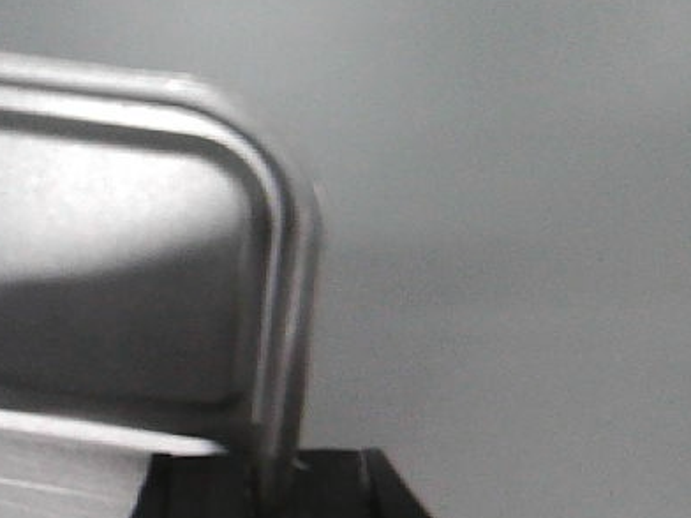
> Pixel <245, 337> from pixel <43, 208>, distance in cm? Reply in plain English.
The distance is about 3.3 centimetres.
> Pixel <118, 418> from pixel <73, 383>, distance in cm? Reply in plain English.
The distance is about 0.9 centimetres.
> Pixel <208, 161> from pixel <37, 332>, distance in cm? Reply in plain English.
The distance is about 3.6 centimetres.
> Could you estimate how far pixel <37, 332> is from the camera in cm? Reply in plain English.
Pixel <37, 332> sits about 12.1 centimetres away.
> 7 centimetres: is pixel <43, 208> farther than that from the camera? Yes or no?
yes
